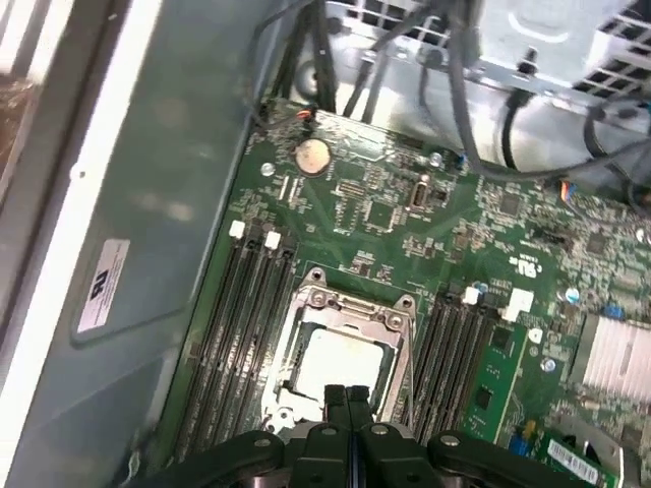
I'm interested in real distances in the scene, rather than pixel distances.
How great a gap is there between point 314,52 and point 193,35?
141 mm

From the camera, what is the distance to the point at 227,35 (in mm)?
162

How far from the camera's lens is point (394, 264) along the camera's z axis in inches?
9.48

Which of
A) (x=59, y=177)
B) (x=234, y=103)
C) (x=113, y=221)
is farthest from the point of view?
(x=234, y=103)

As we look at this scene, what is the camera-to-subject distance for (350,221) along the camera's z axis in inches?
9.49

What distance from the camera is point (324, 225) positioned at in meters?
0.24

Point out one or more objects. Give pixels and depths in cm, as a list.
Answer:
- cpu cover [290,356]: 23.5 cm

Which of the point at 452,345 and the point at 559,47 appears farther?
the point at 452,345

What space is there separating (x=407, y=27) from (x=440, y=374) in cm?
20.5

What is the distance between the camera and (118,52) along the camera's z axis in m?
0.09

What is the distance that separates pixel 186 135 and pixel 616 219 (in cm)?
25.1

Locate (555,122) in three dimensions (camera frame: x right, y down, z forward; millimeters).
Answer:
(151, -82, 260)

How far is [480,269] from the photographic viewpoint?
242mm

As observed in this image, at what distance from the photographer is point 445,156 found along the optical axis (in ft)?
0.80

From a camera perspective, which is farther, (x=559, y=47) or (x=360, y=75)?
(x=360, y=75)

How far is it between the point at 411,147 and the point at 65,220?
0.19 metres

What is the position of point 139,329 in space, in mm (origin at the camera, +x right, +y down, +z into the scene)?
(-77, 34, 170)

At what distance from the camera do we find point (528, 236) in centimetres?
24.3
